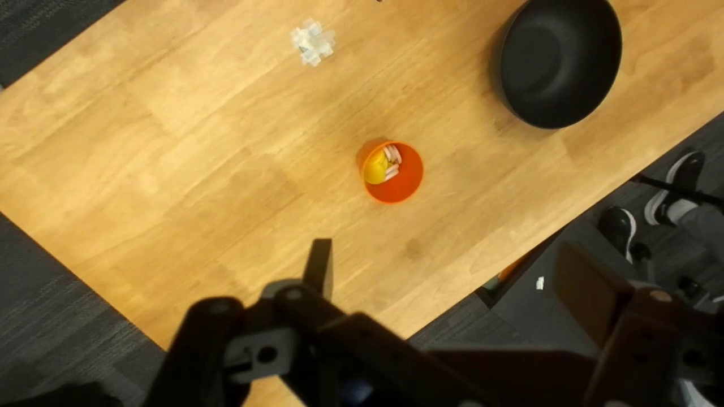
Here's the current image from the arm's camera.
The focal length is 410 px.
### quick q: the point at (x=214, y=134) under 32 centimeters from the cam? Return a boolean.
False

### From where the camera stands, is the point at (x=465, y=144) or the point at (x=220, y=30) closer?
The point at (x=220, y=30)

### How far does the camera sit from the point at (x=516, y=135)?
61.0 centimeters

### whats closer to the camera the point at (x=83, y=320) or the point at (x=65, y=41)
The point at (x=65, y=41)

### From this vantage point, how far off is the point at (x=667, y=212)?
154.6 centimeters

